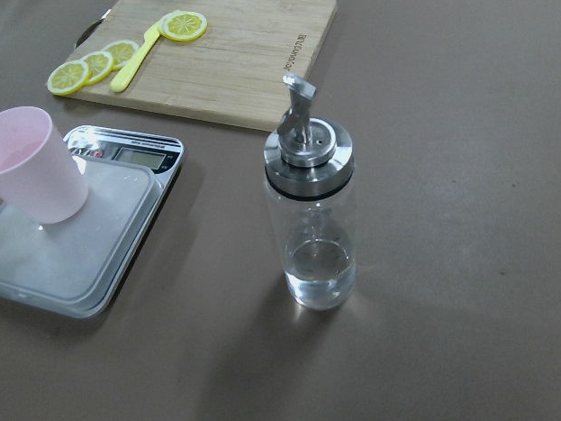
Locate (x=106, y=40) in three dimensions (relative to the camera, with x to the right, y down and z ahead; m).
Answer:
(-0.243, -0.238, 0.582)

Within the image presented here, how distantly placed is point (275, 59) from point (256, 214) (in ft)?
0.710

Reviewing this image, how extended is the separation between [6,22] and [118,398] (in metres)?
0.629

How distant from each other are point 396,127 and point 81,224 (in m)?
0.335

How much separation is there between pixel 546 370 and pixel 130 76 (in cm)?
52.7

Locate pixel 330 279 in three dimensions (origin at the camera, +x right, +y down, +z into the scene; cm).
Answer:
(3.7, 5.1, 31.2)

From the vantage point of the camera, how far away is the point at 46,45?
24.13 inches

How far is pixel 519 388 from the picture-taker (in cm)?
30.4

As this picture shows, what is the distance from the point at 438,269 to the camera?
1.183 ft

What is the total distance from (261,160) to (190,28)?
24.2 cm

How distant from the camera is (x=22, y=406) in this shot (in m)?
0.336

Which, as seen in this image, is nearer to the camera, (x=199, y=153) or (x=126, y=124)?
(x=199, y=153)

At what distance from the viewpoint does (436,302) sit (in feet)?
1.134

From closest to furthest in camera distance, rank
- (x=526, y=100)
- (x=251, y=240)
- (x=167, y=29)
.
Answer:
(x=251, y=240) < (x=526, y=100) < (x=167, y=29)

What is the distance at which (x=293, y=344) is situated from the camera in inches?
13.39

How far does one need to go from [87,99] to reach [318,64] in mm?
297

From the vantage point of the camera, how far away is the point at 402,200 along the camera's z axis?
0.403m

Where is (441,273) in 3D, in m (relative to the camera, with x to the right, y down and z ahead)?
(0.139, 0.054, 0.359)

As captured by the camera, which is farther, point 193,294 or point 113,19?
point 113,19

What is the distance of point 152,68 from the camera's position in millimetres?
536

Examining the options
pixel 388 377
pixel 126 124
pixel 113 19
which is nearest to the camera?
pixel 388 377

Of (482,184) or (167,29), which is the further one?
(167,29)

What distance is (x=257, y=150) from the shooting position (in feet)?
1.513
